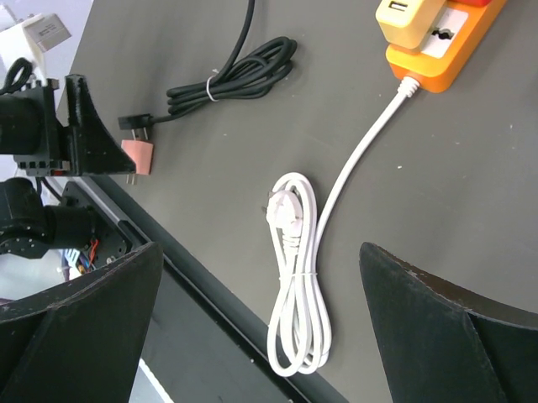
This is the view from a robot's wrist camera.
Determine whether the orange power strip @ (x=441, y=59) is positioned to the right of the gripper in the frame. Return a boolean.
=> True
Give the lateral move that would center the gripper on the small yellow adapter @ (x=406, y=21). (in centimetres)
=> Right: 9.1 cm
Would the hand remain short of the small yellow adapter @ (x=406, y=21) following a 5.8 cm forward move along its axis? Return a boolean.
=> True
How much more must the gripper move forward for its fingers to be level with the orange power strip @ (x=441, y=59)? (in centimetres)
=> 14.8 cm
